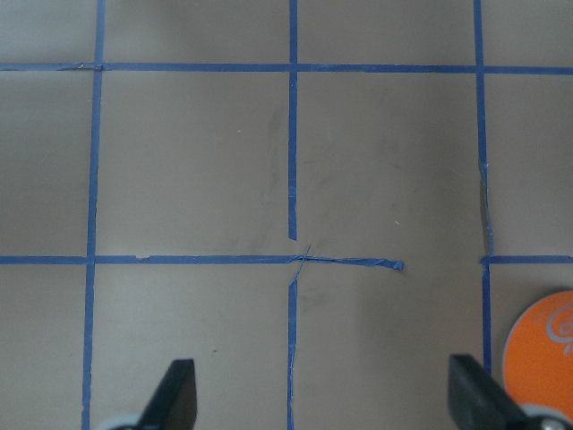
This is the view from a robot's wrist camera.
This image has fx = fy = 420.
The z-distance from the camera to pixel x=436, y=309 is 51 centimeters.
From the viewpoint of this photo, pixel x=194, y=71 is 52 centimeters away.
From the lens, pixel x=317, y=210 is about 51 centimeters away.
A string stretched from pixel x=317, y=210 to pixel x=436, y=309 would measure 19 centimeters.
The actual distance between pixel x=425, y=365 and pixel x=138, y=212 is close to 40 centimeters.
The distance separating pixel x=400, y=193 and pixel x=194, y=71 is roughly 30 centimeters.
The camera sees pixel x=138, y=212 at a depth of 51 centimeters.
